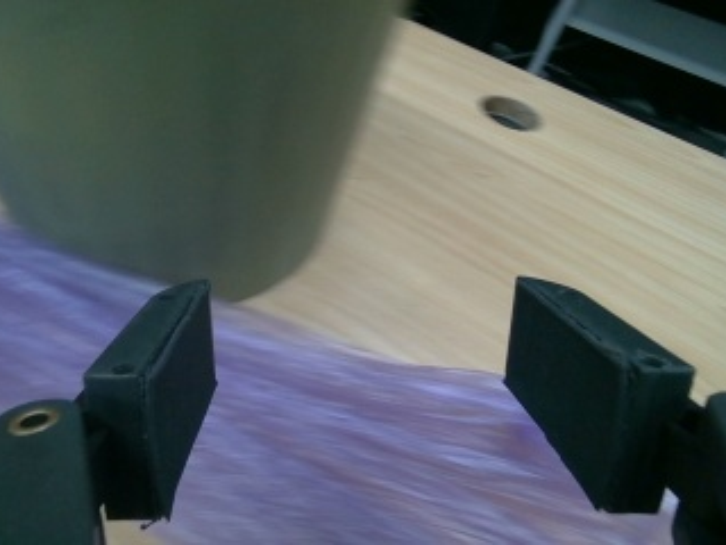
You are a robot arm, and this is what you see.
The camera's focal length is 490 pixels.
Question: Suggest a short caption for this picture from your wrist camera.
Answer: Gripper above purple sheet on wood

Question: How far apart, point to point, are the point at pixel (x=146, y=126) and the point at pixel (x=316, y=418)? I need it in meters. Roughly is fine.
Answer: approx. 0.13 m

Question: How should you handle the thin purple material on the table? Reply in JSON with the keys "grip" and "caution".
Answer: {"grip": "pinch a loose fold gently between both fingers", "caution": "lift slowly so it doesn't snag or tear"}

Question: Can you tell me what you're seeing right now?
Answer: My two dark gripper fingers are open over a crinkled purple material on a light wooden table, with a large, smooth olive-green object at the upper left.

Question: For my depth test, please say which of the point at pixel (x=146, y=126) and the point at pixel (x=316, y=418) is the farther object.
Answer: the point at pixel (x=316, y=418)

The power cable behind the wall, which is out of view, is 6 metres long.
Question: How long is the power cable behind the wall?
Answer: The power cable is 6 metres long.

